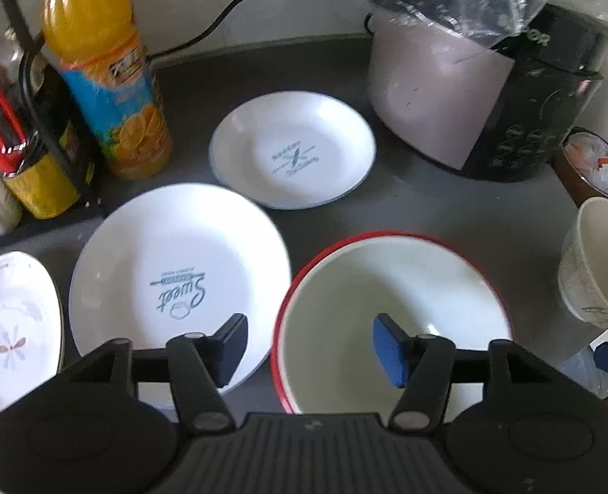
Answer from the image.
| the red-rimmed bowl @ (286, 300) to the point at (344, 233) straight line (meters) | 0.14 |
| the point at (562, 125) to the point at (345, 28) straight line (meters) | 0.33 |
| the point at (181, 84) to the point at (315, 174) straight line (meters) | 0.25 |
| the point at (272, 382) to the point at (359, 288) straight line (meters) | 0.11 |
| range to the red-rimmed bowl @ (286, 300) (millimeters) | 210 |
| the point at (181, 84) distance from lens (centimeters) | 42 |
